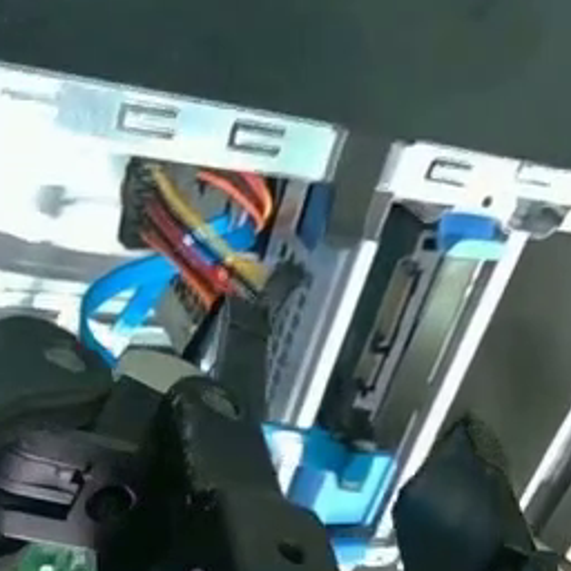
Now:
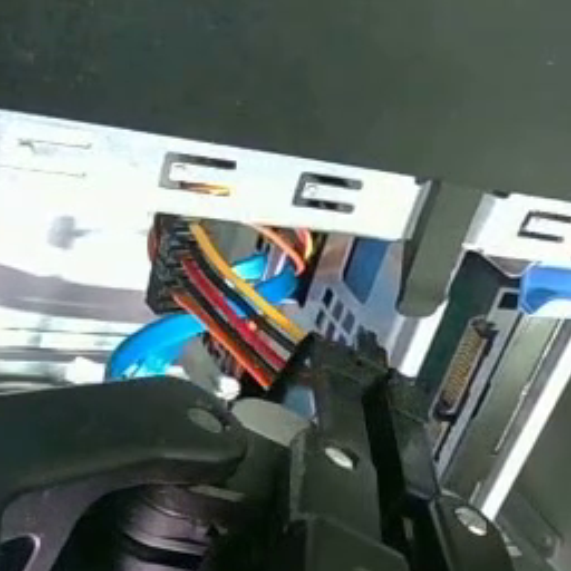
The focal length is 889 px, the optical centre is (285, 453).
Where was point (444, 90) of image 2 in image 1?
[348, 51]
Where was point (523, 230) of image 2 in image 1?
[429, 176]
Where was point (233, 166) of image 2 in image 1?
[175, 115]
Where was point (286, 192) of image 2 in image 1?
[222, 138]
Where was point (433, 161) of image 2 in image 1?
[341, 111]
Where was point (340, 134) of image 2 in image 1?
[262, 87]
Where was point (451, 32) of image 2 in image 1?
[350, 3]
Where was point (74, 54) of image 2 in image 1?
[44, 17]
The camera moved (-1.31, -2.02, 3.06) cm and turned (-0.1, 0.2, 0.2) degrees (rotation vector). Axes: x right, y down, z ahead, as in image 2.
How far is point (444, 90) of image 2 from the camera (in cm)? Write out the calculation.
In image 1: (348, 51)
Lens distortion: small
Corrected for the turn = (348, 51) rotated by (0.1, -0.2, -0.2) degrees = (344, 49)
Disparity in x = 344 - 444 = -100 px
Pixels from centre = 344 - 285 = 59 px
Depth = (focal length * move right - pixels from centre * move ahead) / disparity = (889 * (-1.31) - 59 * 3.06) / (-100) = (-1164.59 - 180.54) / (-100) = -1345.13 / (-100) = 13.5 cm
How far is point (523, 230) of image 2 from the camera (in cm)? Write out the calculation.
In image 1: (429, 176)
Lens distortion: small
Corrected for the turn = (429, 176) rotated by (0.1, -0.2, -0.2) degrees = (425, 174)
Disparity in x = 425 - 523 = -98 px
Pixels from centre = 425 - 285 = 140 px
Depth = (focal length * move right - pixels from centre * move ahead) / disparity = (889 * (-1.31) - 140 * 3.06) / (-98) = (-1164.59 - 428.4) / (-98) = -1592.99 / (-98) = 16.3 cm
